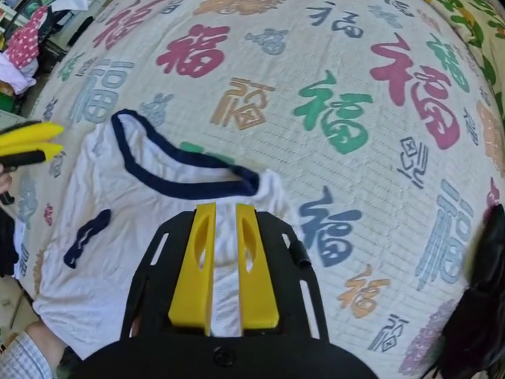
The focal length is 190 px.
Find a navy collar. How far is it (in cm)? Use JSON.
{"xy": [246, 184], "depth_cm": 18.5}
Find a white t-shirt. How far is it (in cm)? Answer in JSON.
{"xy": [124, 168], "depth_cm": 23.5}
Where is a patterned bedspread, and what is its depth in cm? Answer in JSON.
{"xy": [320, 68], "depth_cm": 18.3}
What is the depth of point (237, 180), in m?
0.194
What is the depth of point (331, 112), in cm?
18.1
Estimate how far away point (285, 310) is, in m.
0.061
